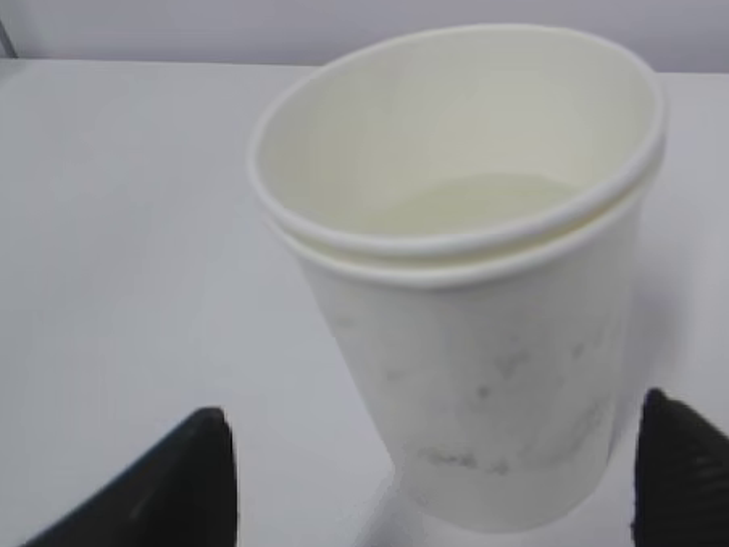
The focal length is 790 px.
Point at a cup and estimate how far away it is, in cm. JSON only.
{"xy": [463, 271], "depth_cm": 11.6}
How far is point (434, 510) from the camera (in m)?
0.18
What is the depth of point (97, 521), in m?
0.09
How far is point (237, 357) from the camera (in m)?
0.23
